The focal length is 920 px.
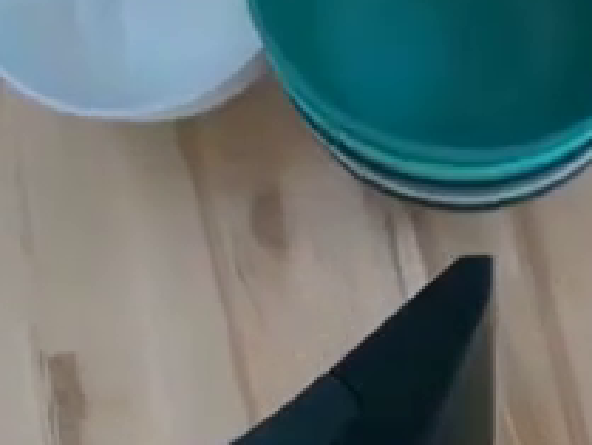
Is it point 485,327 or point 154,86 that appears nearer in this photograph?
point 485,327

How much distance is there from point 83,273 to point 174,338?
0.06 meters

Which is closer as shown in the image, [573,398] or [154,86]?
[573,398]

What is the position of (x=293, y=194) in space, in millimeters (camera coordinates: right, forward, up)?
(0, 461, 14)

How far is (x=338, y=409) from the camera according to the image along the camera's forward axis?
0.233ft

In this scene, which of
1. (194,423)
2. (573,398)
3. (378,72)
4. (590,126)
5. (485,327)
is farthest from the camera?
(194,423)

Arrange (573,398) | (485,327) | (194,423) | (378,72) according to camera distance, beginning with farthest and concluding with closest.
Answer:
(194,423), (573,398), (378,72), (485,327)

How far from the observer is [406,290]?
44.0 centimetres

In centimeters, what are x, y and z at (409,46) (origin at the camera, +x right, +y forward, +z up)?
(4.3, 35.0, 6.7)

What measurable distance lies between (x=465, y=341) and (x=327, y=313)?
367mm

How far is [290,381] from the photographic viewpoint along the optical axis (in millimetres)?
444

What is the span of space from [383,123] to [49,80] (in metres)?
0.16

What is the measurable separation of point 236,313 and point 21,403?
10.5cm

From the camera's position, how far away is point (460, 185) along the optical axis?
0.31m

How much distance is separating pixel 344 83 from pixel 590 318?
170 mm

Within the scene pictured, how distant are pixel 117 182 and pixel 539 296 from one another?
0.697 feet

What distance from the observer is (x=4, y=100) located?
50.5 cm

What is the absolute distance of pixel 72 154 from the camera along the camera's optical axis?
49.1cm

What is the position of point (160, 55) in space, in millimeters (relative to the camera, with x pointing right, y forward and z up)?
(-63, 464, 81)

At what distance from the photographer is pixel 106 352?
468 millimetres

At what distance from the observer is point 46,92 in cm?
41.4

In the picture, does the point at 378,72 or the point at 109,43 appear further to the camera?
the point at 109,43

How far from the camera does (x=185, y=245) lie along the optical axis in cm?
46.9
